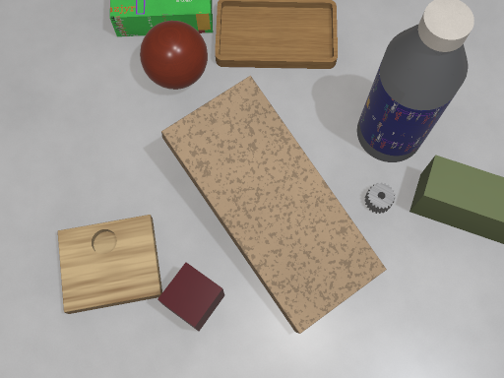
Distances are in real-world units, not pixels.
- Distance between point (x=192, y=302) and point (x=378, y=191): 17.2 centimeters
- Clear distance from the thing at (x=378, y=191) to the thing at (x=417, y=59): 2.4 centimeters
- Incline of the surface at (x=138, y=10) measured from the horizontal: 1 deg
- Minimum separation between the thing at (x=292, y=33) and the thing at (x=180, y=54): 1.1 centimeters
